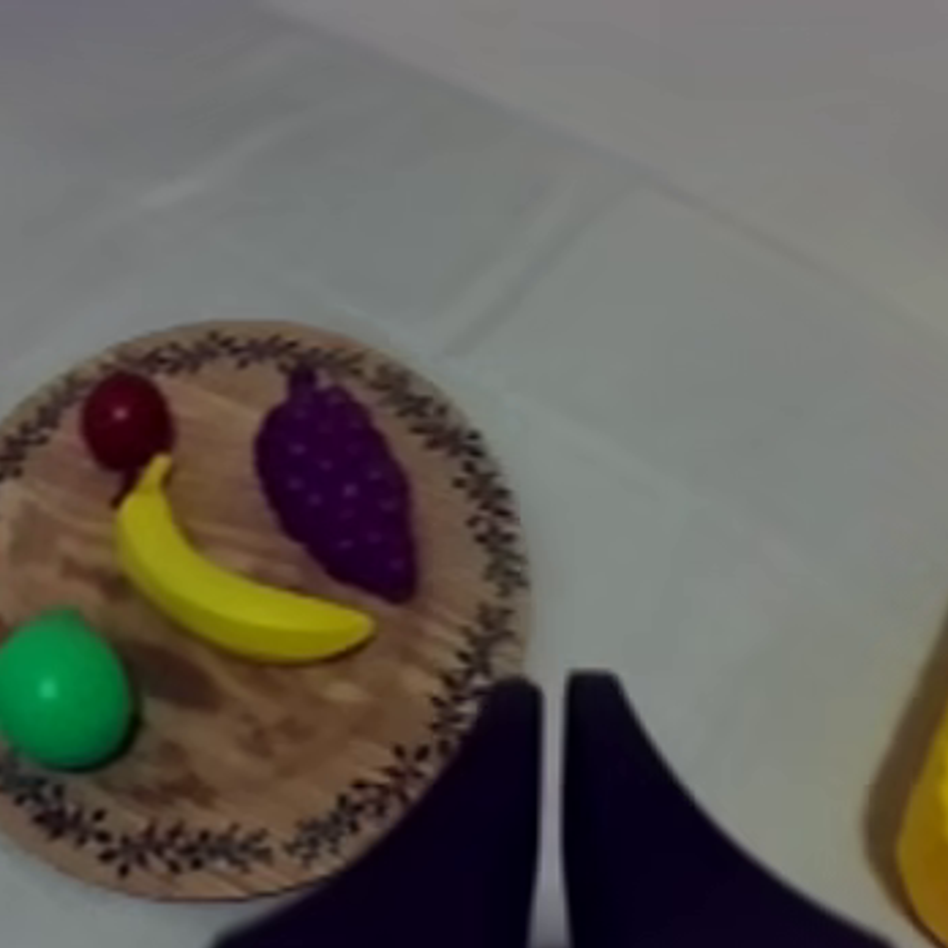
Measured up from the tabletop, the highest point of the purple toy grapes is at 51 millimetres.
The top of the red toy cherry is 39 millimetres above the tabletop.
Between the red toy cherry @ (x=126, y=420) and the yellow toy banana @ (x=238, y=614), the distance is 121 millimetres.
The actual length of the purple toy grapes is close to 107 millimetres.
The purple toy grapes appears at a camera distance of 462 millimetres.
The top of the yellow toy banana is 36 millimetres above the tabletop.
